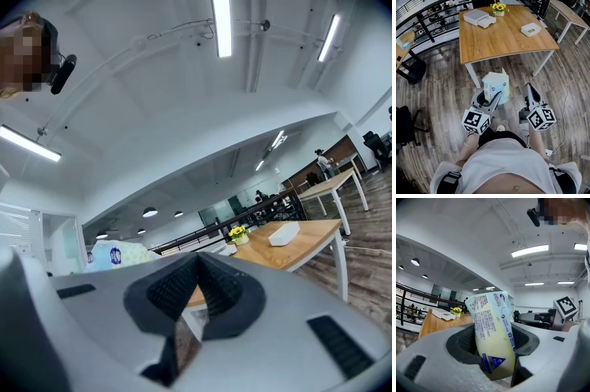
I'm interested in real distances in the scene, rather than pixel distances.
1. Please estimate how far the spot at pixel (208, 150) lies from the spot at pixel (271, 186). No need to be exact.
roughly 6.1 m
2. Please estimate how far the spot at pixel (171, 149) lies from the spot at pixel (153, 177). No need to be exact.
roughly 0.7 m
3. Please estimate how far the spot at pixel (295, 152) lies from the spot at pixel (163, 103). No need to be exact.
roughly 6.1 m
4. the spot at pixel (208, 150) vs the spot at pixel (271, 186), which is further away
I think the spot at pixel (271, 186).
